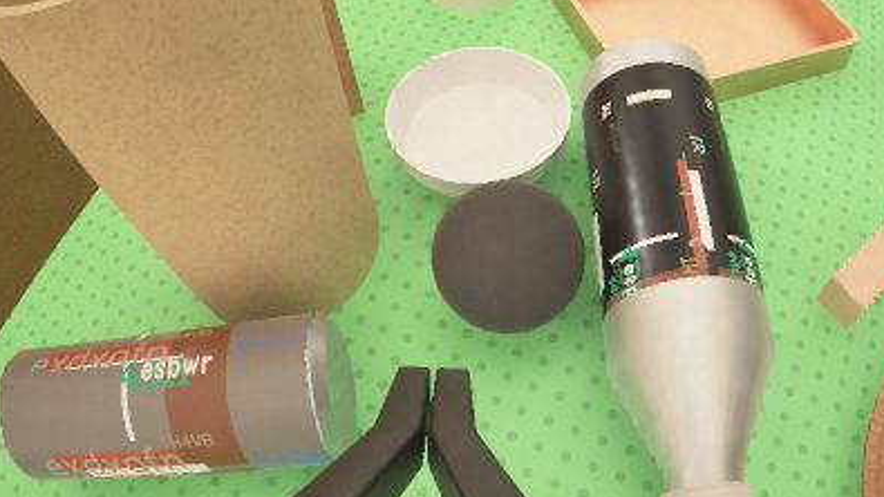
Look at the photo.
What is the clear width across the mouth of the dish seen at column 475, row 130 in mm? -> 79
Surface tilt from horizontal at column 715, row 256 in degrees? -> 11
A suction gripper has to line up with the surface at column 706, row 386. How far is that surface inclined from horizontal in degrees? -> 24
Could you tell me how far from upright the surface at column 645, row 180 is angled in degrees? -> 63
